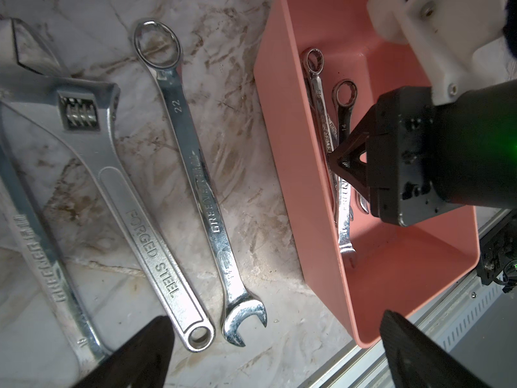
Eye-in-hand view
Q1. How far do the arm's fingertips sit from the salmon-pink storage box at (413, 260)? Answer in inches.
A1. 7.7 in

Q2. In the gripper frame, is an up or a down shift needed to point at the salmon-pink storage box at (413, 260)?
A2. down

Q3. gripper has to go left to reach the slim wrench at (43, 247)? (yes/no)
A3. yes

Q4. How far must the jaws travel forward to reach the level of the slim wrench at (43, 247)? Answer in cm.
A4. 5.6 cm

